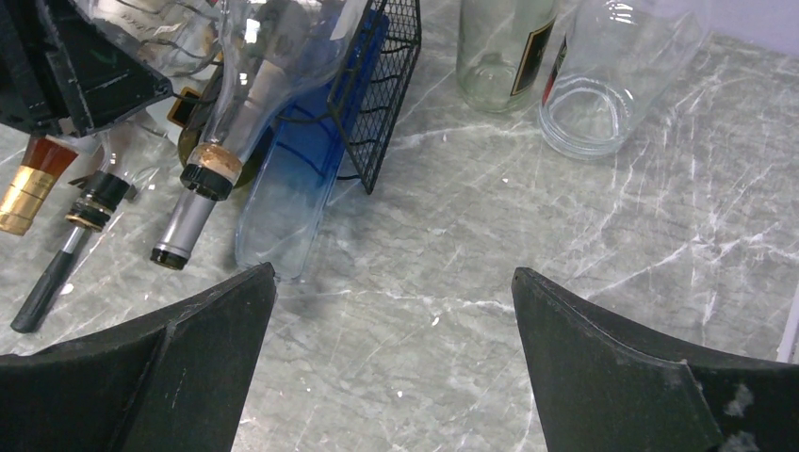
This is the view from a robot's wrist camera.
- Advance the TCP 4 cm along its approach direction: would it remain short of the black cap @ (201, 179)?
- yes
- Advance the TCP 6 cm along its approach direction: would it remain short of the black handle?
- yes
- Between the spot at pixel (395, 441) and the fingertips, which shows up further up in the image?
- the fingertips
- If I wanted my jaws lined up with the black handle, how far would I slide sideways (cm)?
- 34.9 cm to the left
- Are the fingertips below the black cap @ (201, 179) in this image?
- yes
